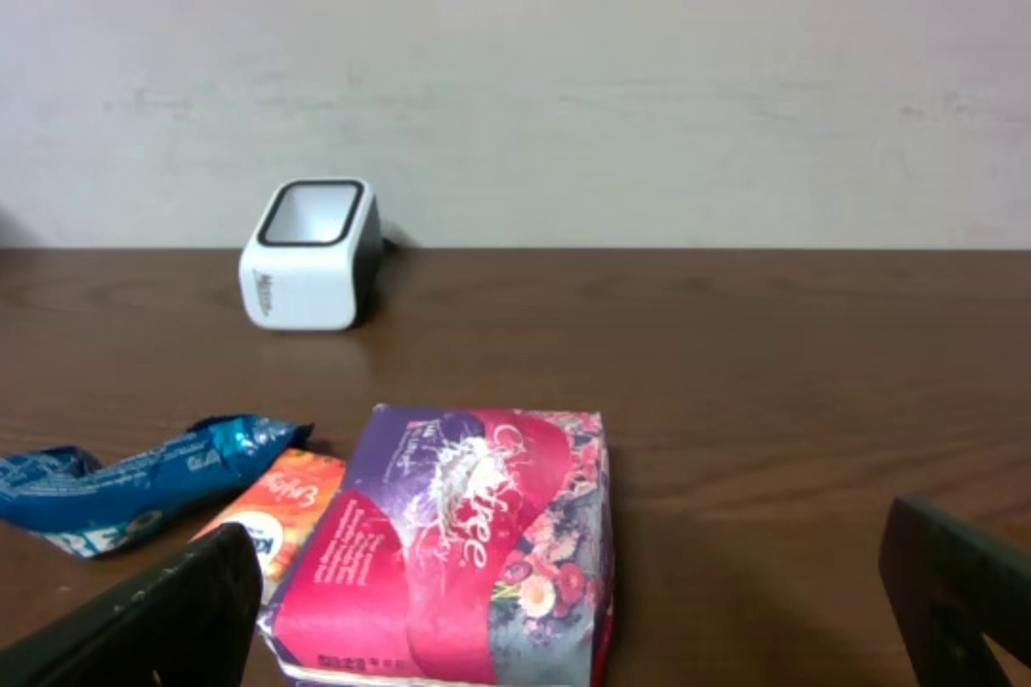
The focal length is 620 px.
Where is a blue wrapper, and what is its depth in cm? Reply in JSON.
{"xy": [90, 506], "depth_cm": 27.4}
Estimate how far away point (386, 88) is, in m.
0.53
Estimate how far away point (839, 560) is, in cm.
29.2
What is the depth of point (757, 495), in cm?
32.9
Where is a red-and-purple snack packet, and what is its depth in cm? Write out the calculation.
Position in the image: (447, 584)
Opposite edges: (306, 546), (610, 546)
Span in pixels = 610 - 306 = 304 px
Actual span ≈ 11.5 cm
Depth = focal length × actual span / span in pixels = 620 × 11.5 / 304 = 23.5 cm
